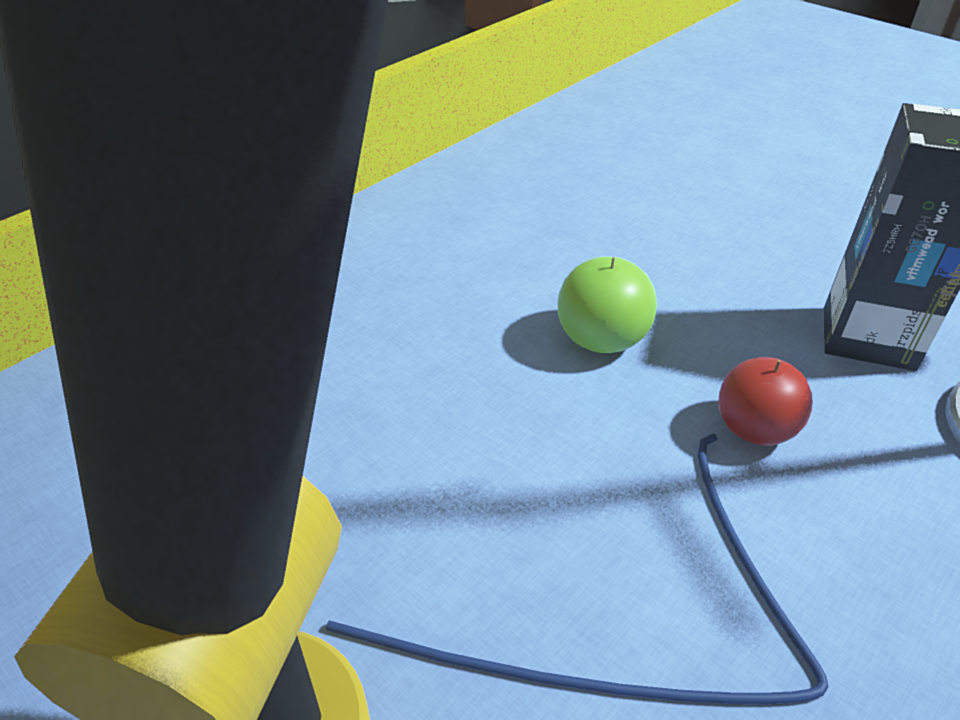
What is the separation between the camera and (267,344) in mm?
173

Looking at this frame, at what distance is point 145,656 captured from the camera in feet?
0.839

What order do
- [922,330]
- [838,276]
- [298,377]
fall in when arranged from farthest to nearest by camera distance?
[838,276] > [922,330] > [298,377]

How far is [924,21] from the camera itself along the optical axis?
2684 millimetres

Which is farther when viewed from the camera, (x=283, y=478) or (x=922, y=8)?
(x=922, y=8)

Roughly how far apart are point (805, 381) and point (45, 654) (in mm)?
487

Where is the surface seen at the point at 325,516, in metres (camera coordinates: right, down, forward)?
(-0.064, 0.065, 0.326)

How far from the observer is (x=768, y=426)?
1.811 feet

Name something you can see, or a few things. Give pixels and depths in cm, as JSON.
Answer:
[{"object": "box", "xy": [902, 247], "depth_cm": 57.9}]

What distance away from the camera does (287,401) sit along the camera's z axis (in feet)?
0.642

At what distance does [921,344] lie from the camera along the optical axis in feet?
2.058

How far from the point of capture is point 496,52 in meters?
0.903

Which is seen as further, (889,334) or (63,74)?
(889,334)

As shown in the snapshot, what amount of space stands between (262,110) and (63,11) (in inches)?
1.19

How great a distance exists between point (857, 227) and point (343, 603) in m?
0.489

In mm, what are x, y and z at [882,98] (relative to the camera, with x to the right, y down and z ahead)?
(519, -337, 1020)

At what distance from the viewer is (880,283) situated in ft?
1.980

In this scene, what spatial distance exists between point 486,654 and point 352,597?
0.091 metres
